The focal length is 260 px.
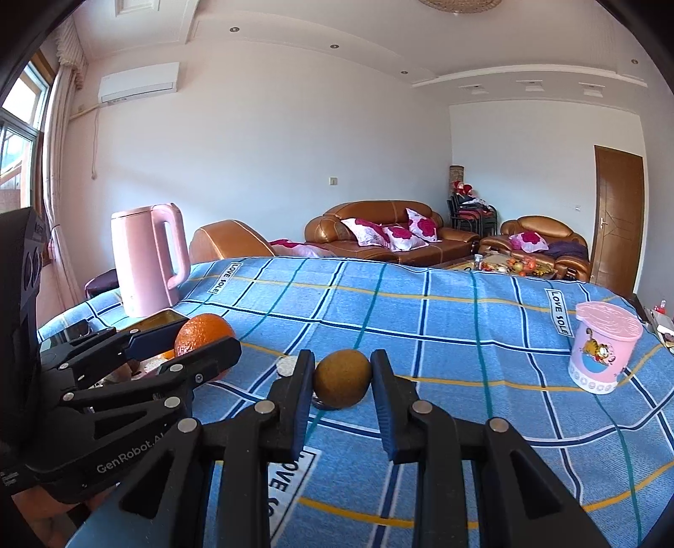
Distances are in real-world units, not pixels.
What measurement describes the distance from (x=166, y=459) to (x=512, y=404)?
0.271 metres

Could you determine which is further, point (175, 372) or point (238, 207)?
point (238, 207)

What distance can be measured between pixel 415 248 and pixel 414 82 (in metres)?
2.789

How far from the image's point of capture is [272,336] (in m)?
0.347

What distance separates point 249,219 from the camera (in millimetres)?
2331

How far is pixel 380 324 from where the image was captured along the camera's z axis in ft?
1.149

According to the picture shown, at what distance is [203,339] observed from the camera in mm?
142

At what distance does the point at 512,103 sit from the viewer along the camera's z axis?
2.614 m

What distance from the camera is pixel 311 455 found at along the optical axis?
6.88 inches

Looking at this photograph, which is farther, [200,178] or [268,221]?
[268,221]

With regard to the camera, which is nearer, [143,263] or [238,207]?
[143,263]

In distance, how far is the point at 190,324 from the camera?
5.82 inches

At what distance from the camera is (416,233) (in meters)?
2.827

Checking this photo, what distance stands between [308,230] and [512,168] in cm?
330.0

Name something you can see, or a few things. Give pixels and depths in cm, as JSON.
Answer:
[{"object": "small brown round fruit", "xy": [342, 377], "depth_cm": 10.8}]

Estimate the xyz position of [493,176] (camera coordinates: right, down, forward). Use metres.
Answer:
(2.484, -1.839, 3.345)

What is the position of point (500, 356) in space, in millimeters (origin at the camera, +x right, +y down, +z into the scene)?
(195, 81, 264)

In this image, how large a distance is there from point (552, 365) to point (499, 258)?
7.047ft
